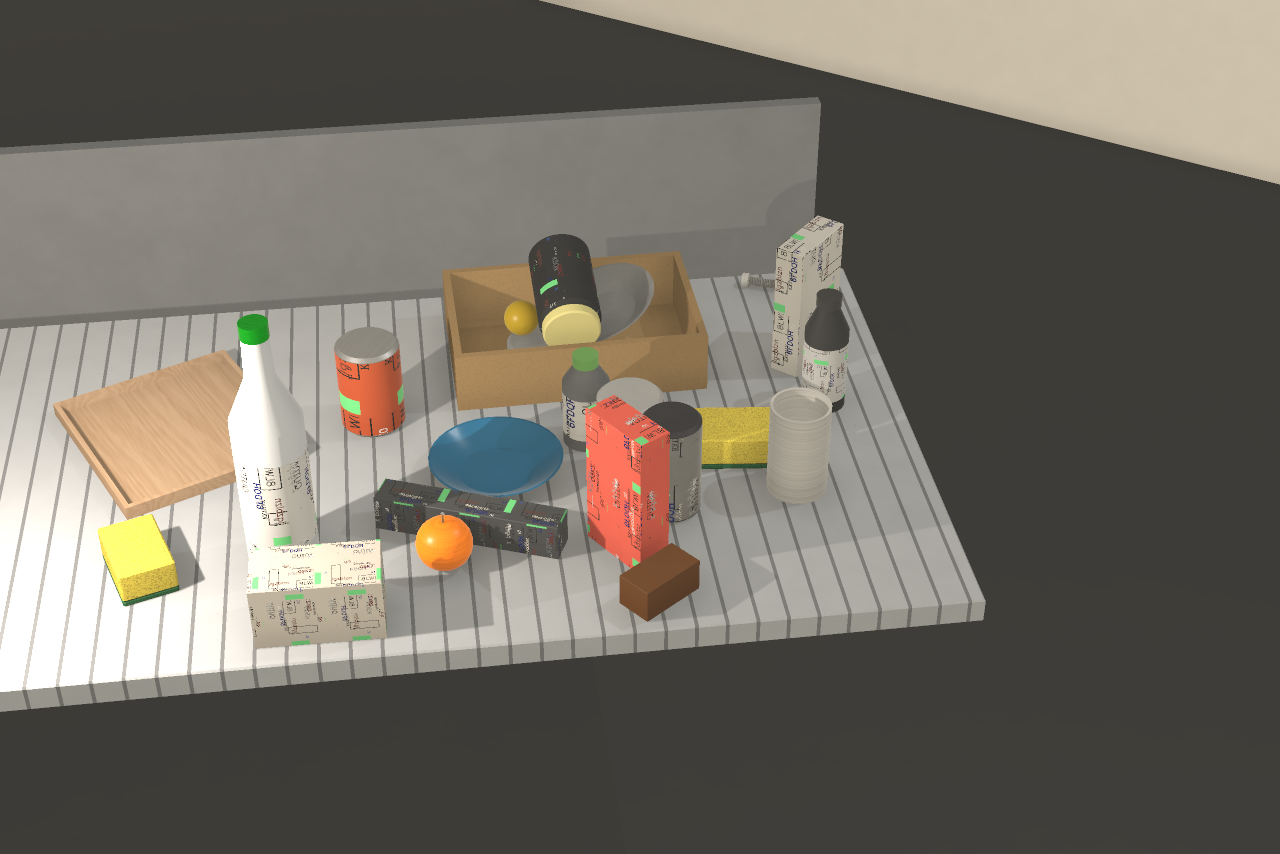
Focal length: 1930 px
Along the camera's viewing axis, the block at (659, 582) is 1.98 metres out.
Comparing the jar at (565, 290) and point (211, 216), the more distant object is point (211, 216).
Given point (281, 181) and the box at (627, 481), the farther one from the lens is point (281, 181).
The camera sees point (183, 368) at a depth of 2.34 metres.
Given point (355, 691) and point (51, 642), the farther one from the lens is point (355, 691).
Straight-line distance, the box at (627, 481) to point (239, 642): 0.43 metres.
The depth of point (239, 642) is 1.96 metres.
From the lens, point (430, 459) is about 2.17 metres away.
